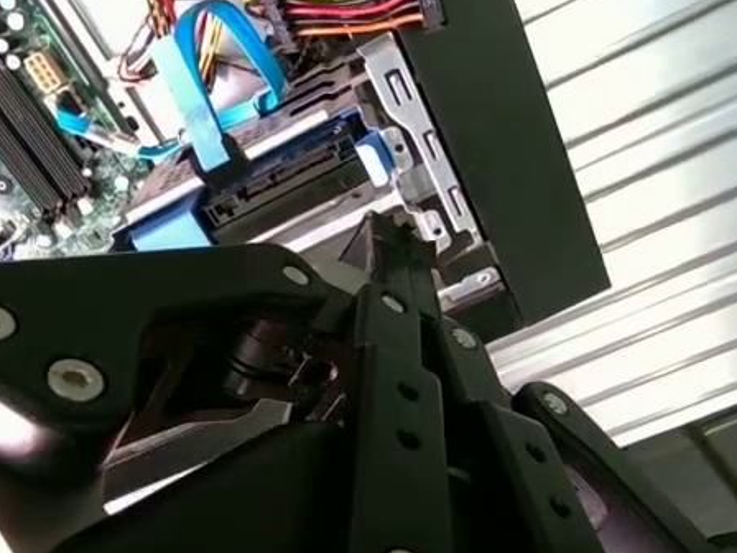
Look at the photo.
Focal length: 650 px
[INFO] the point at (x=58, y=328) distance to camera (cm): 7.4
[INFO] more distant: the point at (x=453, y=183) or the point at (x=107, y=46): point at (x=107, y=46)
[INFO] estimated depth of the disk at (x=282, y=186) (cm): 24.7
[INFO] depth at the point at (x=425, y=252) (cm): 16.5
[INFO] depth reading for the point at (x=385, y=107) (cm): 22.1
